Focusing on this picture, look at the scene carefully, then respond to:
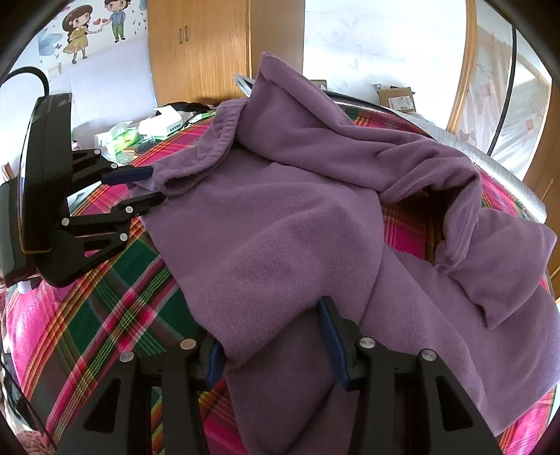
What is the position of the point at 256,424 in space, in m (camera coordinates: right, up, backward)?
(-0.011, -0.089, -0.080)

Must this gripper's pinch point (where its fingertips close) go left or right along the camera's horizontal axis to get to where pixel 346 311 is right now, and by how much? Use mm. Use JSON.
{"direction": "right", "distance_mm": 36}

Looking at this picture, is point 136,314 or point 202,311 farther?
point 136,314

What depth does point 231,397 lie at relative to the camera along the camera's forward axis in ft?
0.295

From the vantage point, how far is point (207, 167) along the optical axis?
199 millimetres

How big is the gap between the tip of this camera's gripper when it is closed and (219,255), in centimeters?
5.2

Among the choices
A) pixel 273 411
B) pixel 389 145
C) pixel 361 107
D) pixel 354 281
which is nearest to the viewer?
pixel 273 411

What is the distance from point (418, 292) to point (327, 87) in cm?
140.6

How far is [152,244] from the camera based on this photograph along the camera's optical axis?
165 millimetres

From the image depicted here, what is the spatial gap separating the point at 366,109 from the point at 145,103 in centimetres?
142.6

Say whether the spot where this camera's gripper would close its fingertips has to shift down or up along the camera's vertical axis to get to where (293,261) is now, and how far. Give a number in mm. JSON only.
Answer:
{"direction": "up", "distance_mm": 28}

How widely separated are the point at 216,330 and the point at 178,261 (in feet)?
0.271

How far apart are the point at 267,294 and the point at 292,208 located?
6.8 centimetres

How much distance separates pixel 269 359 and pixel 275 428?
3.9 centimetres

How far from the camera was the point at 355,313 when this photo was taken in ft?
0.355

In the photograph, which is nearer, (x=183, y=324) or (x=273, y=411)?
(x=273, y=411)

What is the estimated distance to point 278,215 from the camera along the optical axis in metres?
0.147

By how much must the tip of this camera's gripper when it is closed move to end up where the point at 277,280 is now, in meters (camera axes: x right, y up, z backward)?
(-0.001, 0.019, 0.025)

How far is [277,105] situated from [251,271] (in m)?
0.179

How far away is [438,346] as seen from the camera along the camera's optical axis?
0.092 m

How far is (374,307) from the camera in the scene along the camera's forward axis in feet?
0.360

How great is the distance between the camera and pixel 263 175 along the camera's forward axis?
20.0 centimetres

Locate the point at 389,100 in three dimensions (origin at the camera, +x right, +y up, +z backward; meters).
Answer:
(0.584, 0.761, -0.821)

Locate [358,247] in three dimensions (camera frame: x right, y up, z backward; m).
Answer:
(0.047, -0.001, -0.120)

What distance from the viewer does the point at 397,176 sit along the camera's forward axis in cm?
15.8

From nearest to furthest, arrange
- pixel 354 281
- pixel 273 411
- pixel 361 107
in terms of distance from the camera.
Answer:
pixel 273 411 < pixel 354 281 < pixel 361 107

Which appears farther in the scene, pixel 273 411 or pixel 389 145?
pixel 389 145
